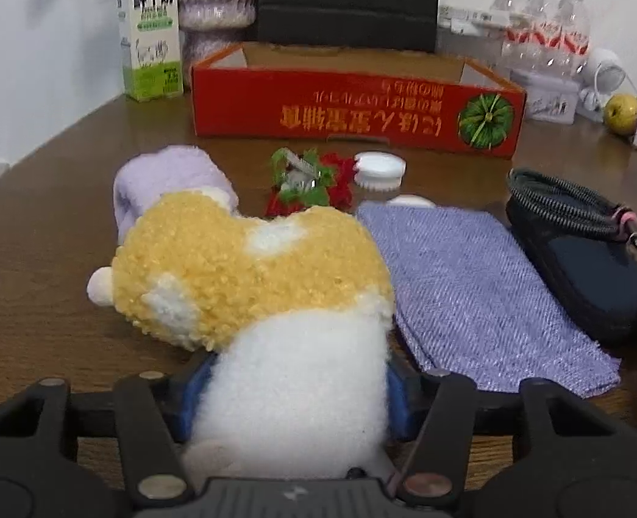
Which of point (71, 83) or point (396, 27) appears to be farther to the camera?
point (71, 83)

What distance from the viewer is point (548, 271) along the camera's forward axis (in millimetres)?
225

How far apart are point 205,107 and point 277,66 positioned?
22.6 cm

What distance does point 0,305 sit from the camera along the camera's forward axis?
0.662ft

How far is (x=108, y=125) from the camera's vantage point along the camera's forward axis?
1.559 ft

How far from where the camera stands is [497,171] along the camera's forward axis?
15.58 inches

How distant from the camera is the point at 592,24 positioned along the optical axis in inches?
25.22

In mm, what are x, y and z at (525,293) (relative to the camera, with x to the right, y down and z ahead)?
(106, 18, 216)

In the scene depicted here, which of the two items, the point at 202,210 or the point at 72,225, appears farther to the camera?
the point at 72,225

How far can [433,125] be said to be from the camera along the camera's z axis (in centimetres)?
41.2

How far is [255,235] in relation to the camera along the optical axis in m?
0.143

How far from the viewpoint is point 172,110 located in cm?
52.5

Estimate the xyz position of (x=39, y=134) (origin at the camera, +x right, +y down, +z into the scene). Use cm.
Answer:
(-55.5, -24.6, 76.3)

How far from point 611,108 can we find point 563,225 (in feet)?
1.707

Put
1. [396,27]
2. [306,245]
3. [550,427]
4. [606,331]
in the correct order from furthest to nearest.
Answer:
[396,27], [606,331], [306,245], [550,427]

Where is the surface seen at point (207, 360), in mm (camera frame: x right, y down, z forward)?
(-31, 29, 123)

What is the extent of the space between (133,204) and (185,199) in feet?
0.248

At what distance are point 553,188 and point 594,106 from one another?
1.804 feet

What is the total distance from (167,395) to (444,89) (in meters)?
0.378

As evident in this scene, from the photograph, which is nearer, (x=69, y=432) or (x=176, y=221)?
(x=69, y=432)

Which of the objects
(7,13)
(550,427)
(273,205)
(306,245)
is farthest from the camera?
(7,13)

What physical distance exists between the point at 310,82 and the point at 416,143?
0.385 ft

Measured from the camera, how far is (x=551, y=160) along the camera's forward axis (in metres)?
0.440
